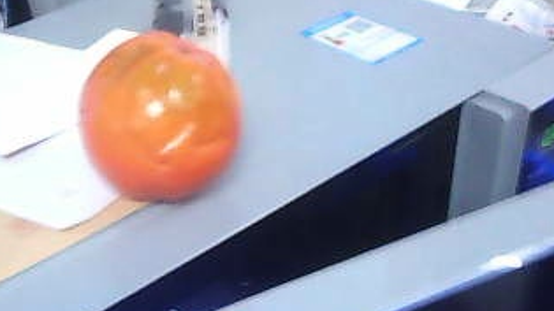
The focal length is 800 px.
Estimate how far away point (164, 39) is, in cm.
37.0
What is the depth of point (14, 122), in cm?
45.1
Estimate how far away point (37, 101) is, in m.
0.471
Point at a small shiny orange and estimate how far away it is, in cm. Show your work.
Position in the image: (160, 104)
Edges: (103, 59), (216, 172)
Size in pixels = sqrt((216 - 103)**2 + (172 - 59)**2) = 160 px
Real size ~ 7.3 cm
Distance from the camera = focal length * real size / size in pixels = 800 * 7.3 / 160 = 36.5 cm
